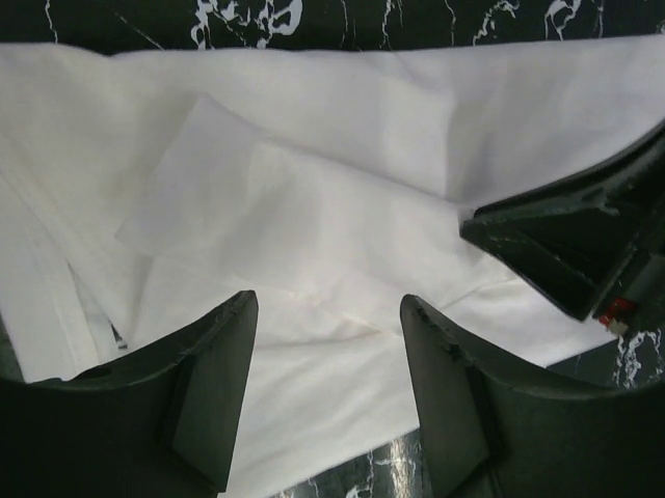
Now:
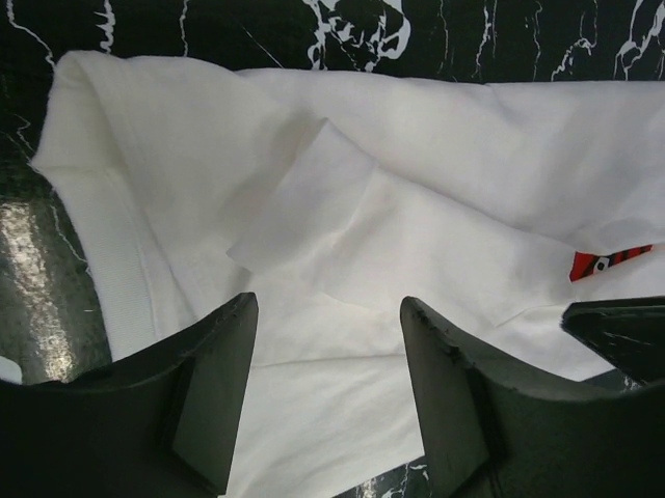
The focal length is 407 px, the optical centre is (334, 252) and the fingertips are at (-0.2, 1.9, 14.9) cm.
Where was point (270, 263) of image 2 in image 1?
[168, 246]
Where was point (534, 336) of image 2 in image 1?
[494, 315]
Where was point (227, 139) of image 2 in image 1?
[103, 122]
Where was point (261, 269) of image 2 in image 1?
[159, 253]
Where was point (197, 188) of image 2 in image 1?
[76, 173]
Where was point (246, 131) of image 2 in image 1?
[124, 113]
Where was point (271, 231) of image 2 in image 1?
[164, 213]
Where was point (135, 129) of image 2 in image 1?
out of view
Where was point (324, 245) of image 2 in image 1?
[225, 225]
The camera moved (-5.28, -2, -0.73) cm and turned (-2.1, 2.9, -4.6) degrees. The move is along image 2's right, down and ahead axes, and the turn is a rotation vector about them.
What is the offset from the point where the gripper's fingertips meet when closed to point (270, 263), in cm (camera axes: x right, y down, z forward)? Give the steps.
Same point in image 1: (168, 246)
Lens distortion: small
With the camera's turn undone = (168, 246) rotated by (2.1, -2.9, 4.6) degrees = (145, 216)
Parallax in x = 145 - 270 = -125 px
Pixels from centre = 145 - 334 = -189 px
Depth = (focal length * move right - pixels from centre * move ahead) / parallax = (407 * (-5.28) - (-189) * (-0.73)) / (-125) = (-2148.96 - 137.97) / (-125) = -2286.93 / (-125) = 18.3 cm
Right of the camera = (x - centre x) * depth / focal length = (270 - 334) * 18.3 / 407 = -2.9 cm
Down from the camera = (y - centre y) * depth / focal length = (263 - 252) * 18.3 / 407 = 0.5 cm
Offset = (right, down, depth) - fingertips = (-2.9, 0.5, 18.3) - (-0.2, 1.9, 14.9) = (-2.7, -1.4, 3.4) cm
Between the fingers? no
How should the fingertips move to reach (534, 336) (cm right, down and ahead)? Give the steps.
Same point in image 1: (494, 315)
Lens distortion: small
With the camera's turn undone = (494, 315) rotated by (2.1, -2.9, 4.6) degrees = (465, 310)
Parallax in x = 465 - 534 = -69 px
Pixels from centre = 465 - 334 = 131 px
Depth = (focal length * move right - pixels from centre * move ahead) / parallax = (407 * (-5.28) - 131 * (-0.73)) / (-69) = (-2148.96 - (-95.63)) / (-69) = -2053.33 / (-69) = 29.8 cm
Right of the camera ≈ 14.8 cm
Down from the camera ≈ 6.2 cm
Offset = (right, down, depth) - fingertips = (14.8, 6.2, 29.8) - (-0.2, 1.9, 14.9) = (15.0, 4.3, 14.9) cm
Between the fingers? no
